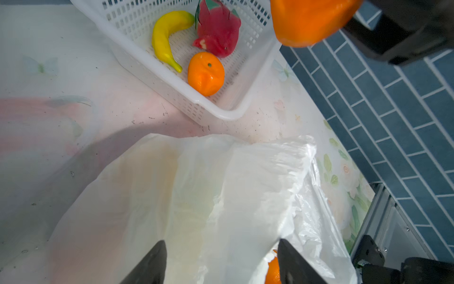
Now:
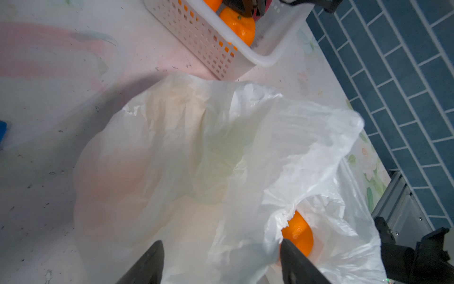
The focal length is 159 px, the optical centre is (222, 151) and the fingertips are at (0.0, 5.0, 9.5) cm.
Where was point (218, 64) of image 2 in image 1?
[192, 113]
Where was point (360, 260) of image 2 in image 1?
out of view
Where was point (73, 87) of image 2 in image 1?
[47, 156]
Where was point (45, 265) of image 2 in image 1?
out of view
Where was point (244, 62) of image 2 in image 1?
[214, 114]
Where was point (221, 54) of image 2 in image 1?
[193, 107]
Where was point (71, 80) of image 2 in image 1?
[45, 149]
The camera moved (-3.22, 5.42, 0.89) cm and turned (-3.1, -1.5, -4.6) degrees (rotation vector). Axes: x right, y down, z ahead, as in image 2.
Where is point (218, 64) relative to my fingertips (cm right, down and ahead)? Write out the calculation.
Same point in image 1: (192, 113)
Lens distortion: small, but non-square pixels can throw off triangulation
Depth ≈ 26.7 cm
Right of the camera ≈ -0.6 cm
Down from the camera ≈ -13.7 cm
From the fingertips = (right, down, depth) − fingertips = (-0.6, -13.7, 26.7) − (0.0, 5.0, 9.5) = (-0.6, -18.7, 17.2) cm
If I closed now, would that point be between the fingertips? no
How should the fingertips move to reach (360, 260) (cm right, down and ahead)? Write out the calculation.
Same point in image 1: out of view, so can't triangulate
Depth ≈ 18.3 cm
Right of the camera ≈ 16.1 cm
Down from the camera ≈ 11.7 cm
From the fingertips = (right, down, depth) − fingertips = (16.1, 11.7, 18.3) − (0.0, 5.0, 9.5) = (16.1, 6.7, 8.8) cm
If I closed now, would that point be between the fingertips? no
